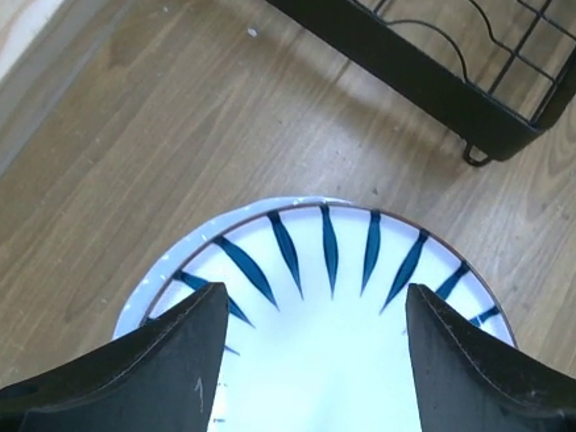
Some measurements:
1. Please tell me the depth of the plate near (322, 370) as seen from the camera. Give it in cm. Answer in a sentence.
The plate near (322, 370) sits about 26.5 centimeters away.
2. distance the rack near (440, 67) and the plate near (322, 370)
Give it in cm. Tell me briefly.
About 17.0 centimeters.
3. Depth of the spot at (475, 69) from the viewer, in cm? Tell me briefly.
34.6 centimeters or so.
